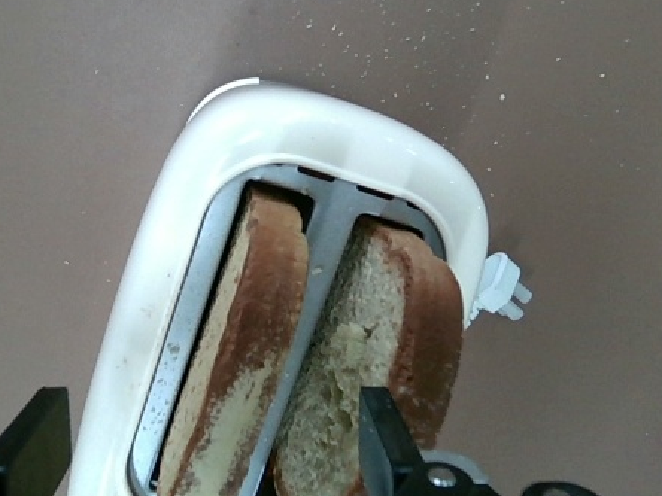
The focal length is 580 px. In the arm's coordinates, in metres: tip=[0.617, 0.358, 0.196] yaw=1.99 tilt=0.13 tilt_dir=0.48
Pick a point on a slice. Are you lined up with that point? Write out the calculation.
Slice: at (231, 385)
Where the gripper would land: (215, 407)
Gap right in the picture: about 0.005 m
Gap up in the picture: about 0.017 m
Picture right, in the arm's axes = (cos(yaw), sin(yaw)) = (cos(1.99), sin(1.99)) = (-0.407, 0.913)
Picture up, in the arm's axes = (-sin(yaw), cos(yaw)) = (-0.913, -0.407)
Move = gap right * picture right + gap up * picture up = 0.005 * (-0.407, 0.913) + 0.017 * (-0.913, -0.407) = (-0.018, -0.002) m
Target = tip + move = (0.617, 0.358) + (-0.018, -0.002) = (0.599, 0.356) m
Length of the move = sqrt((-0.018)^2 + (-0.002)^2) = 0.018 m
Lined up (within 0.02 m)? 0.018 < 0.02, so yes
